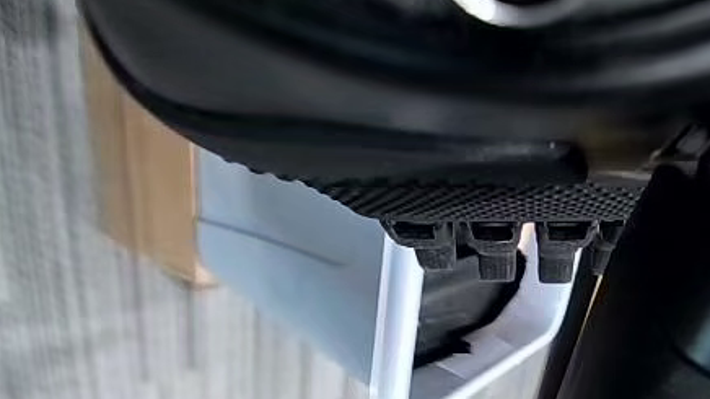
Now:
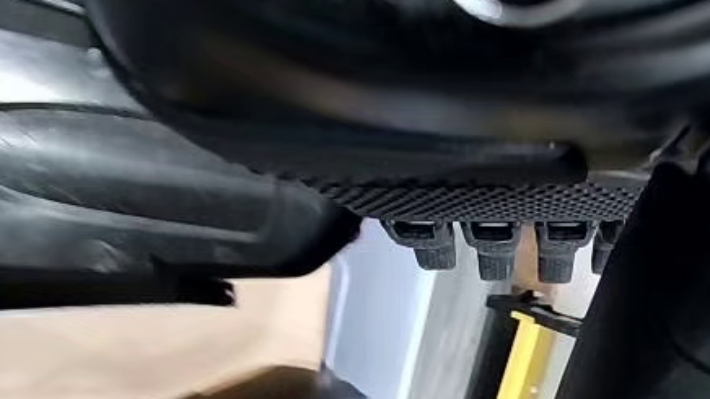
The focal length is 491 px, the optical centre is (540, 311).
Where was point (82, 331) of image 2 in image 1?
hidden
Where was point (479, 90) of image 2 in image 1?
on the gripper
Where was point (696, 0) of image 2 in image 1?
on the gripper
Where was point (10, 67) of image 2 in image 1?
out of view
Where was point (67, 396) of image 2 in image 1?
hidden
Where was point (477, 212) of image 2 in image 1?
on the gripper
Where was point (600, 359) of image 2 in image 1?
on the gripper
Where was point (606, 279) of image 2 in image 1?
on the gripper
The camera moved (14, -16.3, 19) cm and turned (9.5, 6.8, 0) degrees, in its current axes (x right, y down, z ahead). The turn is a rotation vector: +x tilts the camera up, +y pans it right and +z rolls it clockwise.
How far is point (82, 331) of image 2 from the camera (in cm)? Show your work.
In image 1: hidden, so can't triangulate
Estimated depth ≈ 26.8 cm
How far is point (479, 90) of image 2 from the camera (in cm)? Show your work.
In image 1: it moves with the camera, so can't triangulate
Estimated depth ≈ 5.1 cm
